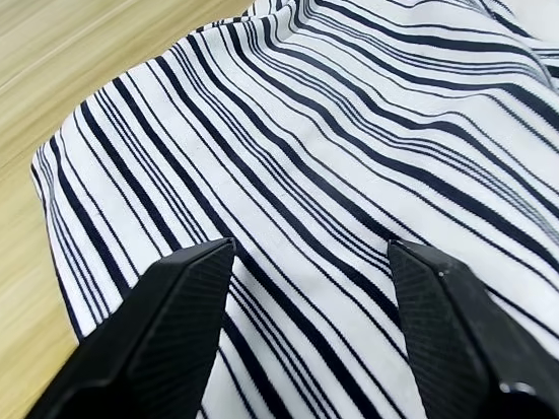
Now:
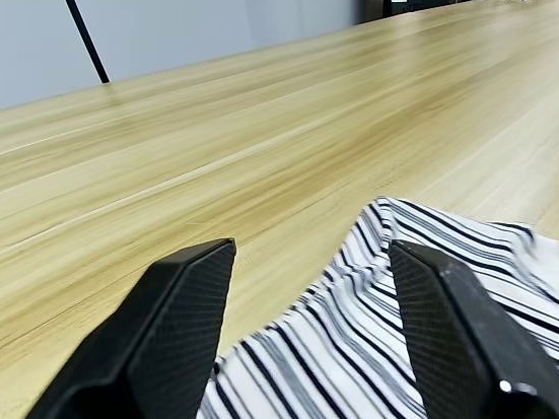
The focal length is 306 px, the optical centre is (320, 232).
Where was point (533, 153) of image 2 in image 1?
out of view
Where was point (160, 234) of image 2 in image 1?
[105, 49]
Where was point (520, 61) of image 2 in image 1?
out of view
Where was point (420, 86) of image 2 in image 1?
out of view
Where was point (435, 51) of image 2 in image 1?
out of view
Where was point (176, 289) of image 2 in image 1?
on the gripper
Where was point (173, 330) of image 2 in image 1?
on the gripper
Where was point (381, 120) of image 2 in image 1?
out of view
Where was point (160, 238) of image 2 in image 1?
[105, 53]
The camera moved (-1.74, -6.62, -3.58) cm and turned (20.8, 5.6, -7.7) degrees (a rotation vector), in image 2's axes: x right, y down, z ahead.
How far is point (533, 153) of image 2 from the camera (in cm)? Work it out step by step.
Same point in image 1: out of view, so can't triangulate
Depth by eye ≈ 31.5 cm
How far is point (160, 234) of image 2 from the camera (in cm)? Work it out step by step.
Same point in image 1: (105, 49)
Lens distortion: small
Corrected for the turn = (105, 49) rotated by (-20.8, -5.6, 7.7) degrees = (112, 145)
Parallax in y = 145 − 234 = -89 px
Pixels from centre = 145 − 232 = -87 px
Depth = (focal length × move down − pixels from centre × move ahead) ÷ parallax = (306 × (-6.62) − (-87) × (-3.58)) ÷ (-89) = (-2025.72 − 311.46) ÷ (-89) = -2337.18 ÷ (-89) = 26.3 cm
